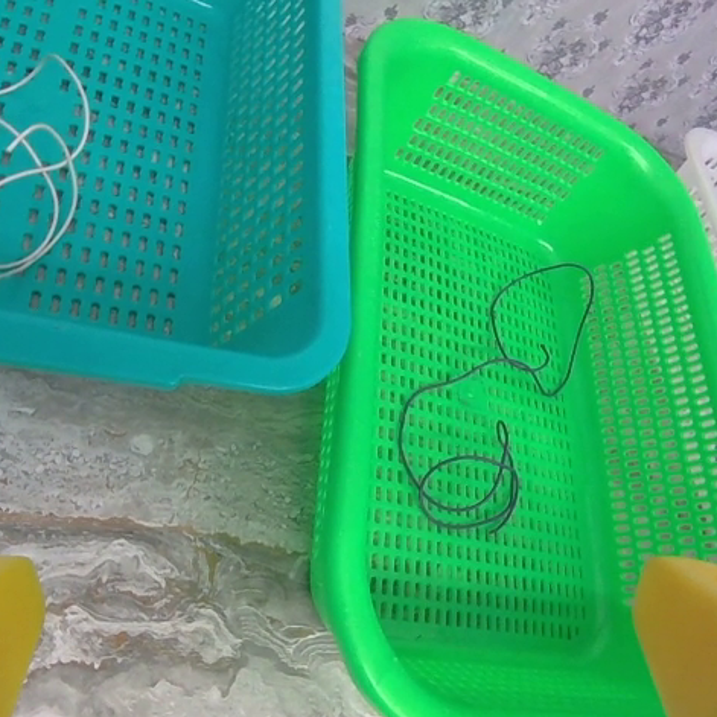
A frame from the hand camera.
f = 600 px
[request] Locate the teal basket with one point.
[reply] (x=139, y=353)
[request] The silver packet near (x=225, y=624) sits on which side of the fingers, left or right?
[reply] I'd need a view that shows the silver packet, and this one doesn't.
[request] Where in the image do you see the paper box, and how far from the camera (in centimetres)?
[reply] I don't see the paper box anywhere in the frame.
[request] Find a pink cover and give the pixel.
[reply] There isn't a pink cover in this view.
